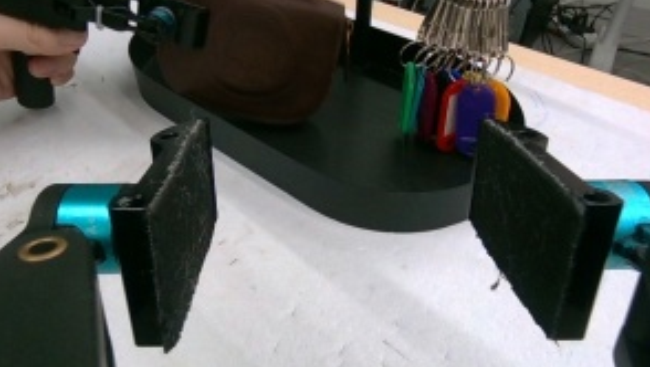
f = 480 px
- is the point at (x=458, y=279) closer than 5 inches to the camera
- Nope.
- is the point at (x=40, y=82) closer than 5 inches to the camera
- Nope.
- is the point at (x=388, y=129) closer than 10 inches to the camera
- Nope.
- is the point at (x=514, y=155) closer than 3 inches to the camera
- Nope.
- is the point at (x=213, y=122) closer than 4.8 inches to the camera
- Nope.
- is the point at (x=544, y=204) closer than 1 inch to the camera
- Nope.
